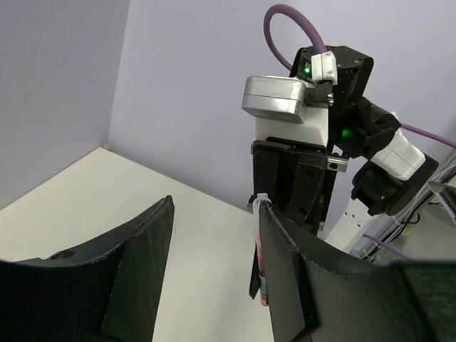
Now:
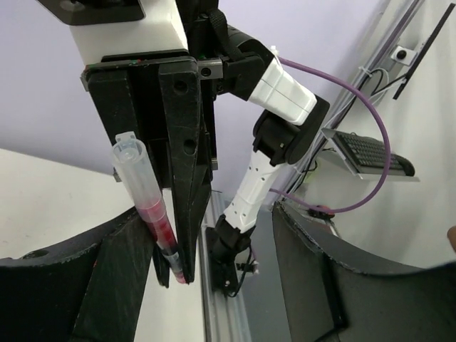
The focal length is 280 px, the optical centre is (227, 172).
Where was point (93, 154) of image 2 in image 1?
[204, 178]
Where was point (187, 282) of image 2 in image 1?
moved
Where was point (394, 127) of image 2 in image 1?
out of view
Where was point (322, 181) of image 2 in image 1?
[425, 236]
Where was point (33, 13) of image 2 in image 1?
[182, 69]
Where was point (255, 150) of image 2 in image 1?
[353, 198]
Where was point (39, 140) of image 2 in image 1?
[167, 162]
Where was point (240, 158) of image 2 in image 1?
[334, 199]
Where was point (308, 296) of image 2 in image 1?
on the gripper
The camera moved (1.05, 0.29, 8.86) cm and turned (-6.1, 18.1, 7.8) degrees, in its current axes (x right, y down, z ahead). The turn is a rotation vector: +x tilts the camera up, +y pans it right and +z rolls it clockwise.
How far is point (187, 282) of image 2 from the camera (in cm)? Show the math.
Match in image 1: it moved, so can't triangulate
Depth by eye ~ 16.8 cm
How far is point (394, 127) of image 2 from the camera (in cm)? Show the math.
Match in image 1: out of view, so can't triangulate
Depth by eye ~ 105.6 cm
